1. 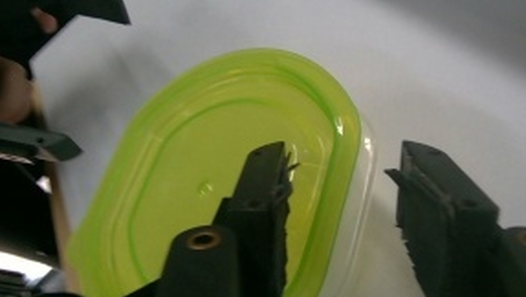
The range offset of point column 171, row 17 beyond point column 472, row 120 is 6.4 inches.
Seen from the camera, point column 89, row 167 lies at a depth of 11.1 inches.
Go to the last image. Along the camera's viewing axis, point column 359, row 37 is 8.0 inches out.
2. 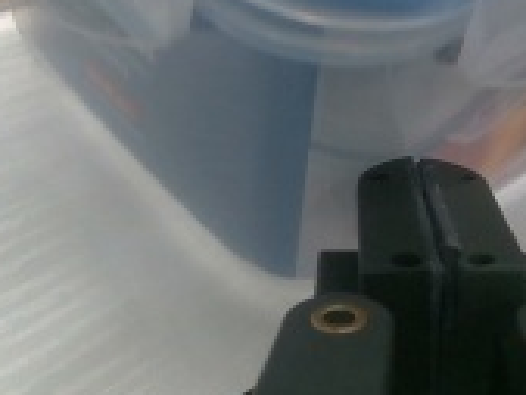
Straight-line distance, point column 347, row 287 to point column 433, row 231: 0.6 inches.
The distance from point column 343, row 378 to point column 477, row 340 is 1.0 inches.
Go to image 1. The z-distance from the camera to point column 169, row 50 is 11.6 inches.
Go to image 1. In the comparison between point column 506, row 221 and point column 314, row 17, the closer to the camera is point column 506, row 221.
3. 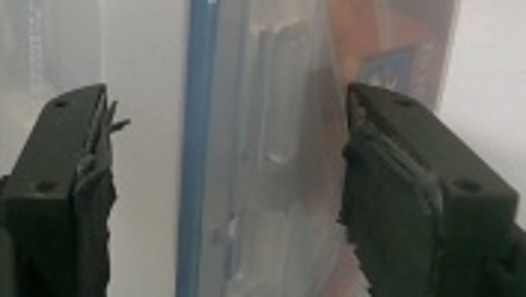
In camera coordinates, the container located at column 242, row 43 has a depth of 3.4 inches.
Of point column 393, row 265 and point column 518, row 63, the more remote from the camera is point column 518, row 63.
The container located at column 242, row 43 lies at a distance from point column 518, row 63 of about 5.1 inches.
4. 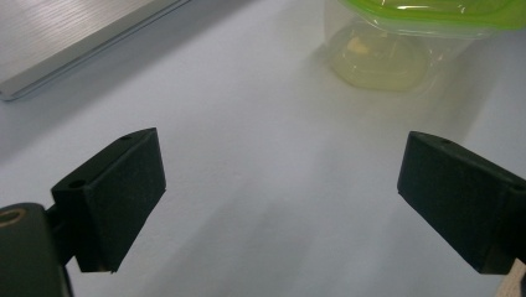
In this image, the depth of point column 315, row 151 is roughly 6.0 inches.
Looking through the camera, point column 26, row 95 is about 7.0 inches away.
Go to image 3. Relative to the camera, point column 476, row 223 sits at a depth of 3.0 inches.
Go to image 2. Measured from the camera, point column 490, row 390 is 3.2 inches away.
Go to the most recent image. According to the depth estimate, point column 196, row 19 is 8.6 inches from the camera.
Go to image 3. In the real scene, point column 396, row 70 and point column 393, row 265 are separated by 2.2 inches, point to point.
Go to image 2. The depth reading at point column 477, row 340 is 3.2 inches.
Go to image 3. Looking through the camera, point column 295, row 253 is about 4.7 inches away.
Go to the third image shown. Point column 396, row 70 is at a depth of 5.2 inches.
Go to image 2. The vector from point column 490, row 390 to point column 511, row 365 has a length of 0.5 inches.
